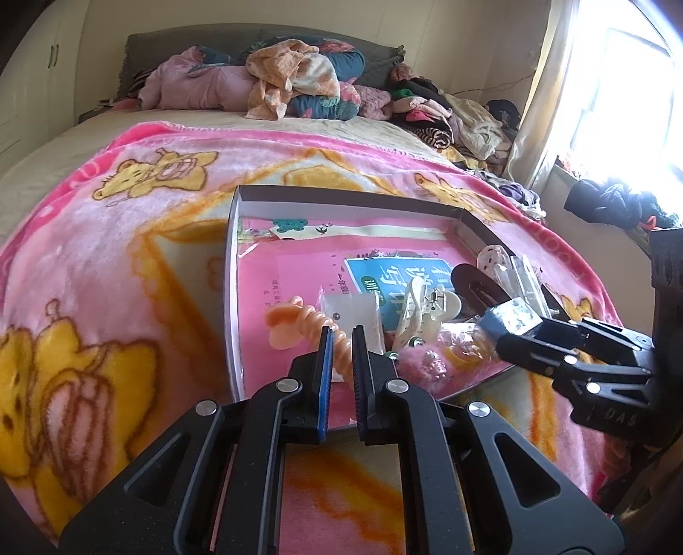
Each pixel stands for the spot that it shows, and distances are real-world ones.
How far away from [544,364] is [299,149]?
1.634 feet

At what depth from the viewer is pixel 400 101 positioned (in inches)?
55.17

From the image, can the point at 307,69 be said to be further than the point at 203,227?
Yes

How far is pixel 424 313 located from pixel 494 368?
2.41 inches

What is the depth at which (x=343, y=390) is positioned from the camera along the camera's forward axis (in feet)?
0.463

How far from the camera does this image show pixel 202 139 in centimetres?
43.1

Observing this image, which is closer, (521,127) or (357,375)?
(357,375)

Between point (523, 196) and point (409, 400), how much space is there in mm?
1606

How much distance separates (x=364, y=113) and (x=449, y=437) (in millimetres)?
1635

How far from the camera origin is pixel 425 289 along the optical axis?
17.4 cm

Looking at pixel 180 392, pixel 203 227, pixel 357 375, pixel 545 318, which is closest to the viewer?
pixel 357 375

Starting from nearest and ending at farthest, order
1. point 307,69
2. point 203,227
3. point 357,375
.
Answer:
point 357,375 → point 203,227 → point 307,69

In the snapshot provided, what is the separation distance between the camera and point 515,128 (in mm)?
1465

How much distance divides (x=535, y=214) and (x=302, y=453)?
1.508 meters

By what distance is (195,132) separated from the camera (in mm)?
479

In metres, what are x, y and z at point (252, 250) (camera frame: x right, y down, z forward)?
(-0.077, -0.019, 0.222)

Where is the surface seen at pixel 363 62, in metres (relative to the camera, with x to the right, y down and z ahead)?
(0.117, -1.086, 1.043)

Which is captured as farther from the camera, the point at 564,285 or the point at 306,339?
the point at 564,285

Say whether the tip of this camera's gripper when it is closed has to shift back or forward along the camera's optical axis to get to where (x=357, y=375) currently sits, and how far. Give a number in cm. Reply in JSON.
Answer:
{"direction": "back", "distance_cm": 4.5}

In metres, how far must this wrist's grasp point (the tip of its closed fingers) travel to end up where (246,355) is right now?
0.061

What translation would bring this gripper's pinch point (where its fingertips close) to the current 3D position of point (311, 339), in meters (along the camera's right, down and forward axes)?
(-0.016, 0.003, 0.011)

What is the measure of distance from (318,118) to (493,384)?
3.751 feet

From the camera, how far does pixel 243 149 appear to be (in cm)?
42.4

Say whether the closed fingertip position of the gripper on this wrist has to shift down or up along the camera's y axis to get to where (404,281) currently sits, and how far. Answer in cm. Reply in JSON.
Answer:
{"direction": "up", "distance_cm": 2.6}

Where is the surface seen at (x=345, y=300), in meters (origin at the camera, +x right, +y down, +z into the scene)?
(0.004, 0.020, 0.180)

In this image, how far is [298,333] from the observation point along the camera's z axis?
152 millimetres

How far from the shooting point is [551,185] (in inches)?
52.79
